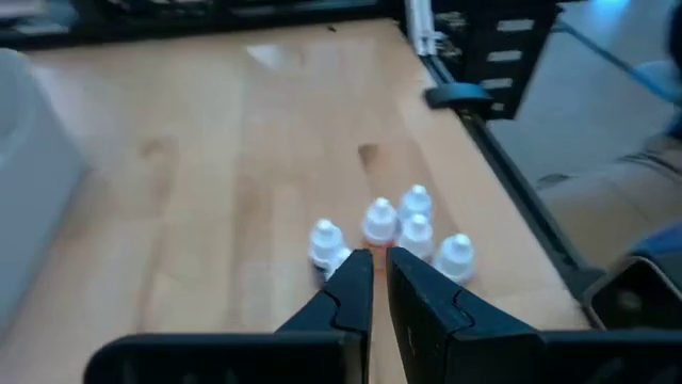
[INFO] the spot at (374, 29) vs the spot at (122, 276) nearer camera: The spot at (122, 276)
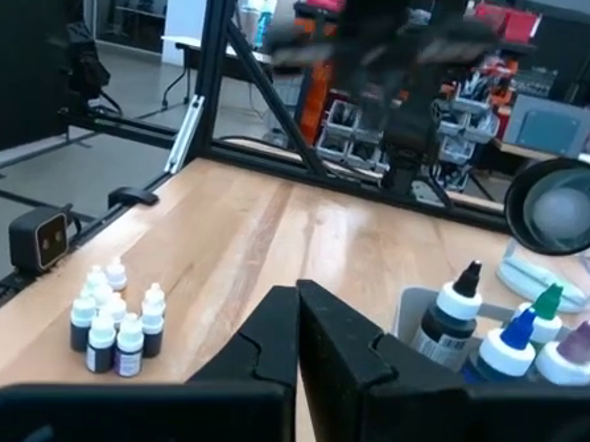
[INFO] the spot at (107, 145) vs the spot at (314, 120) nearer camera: The spot at (314, 120)
